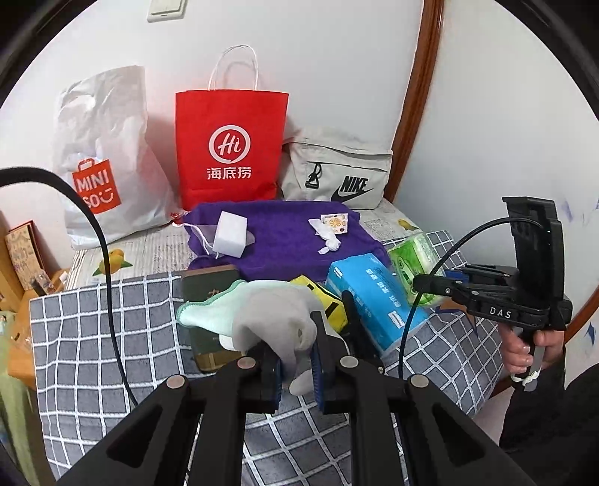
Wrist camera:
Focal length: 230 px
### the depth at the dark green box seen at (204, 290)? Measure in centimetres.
26.1

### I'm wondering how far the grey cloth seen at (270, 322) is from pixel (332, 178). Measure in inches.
19.6

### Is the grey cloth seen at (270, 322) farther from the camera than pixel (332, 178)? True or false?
False

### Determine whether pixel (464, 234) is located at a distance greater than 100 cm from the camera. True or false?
False

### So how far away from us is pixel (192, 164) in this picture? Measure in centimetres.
41.8

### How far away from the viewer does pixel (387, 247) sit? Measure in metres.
0.490

